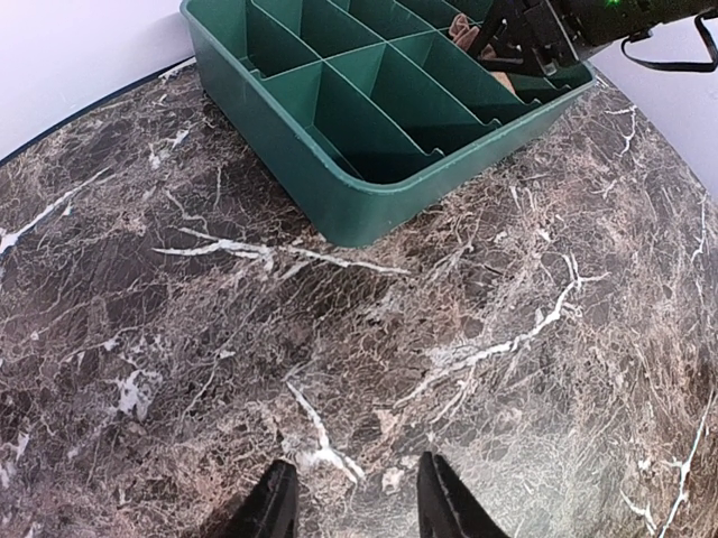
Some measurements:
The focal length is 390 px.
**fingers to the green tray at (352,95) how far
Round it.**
~22 centimeters

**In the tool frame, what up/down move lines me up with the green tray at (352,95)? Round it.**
9 centimeters up

